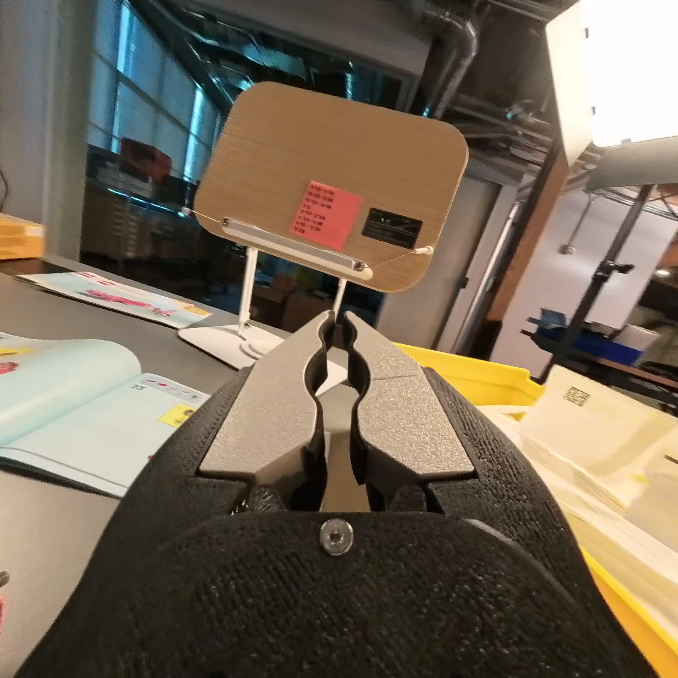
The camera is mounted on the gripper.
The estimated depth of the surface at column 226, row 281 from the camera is 4.15 metres.
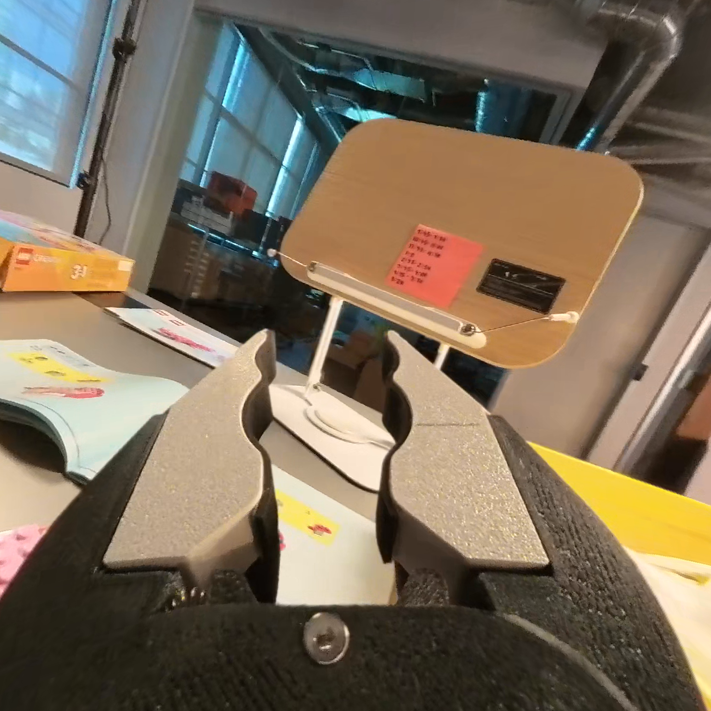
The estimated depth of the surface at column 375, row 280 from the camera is 0.44 metres.
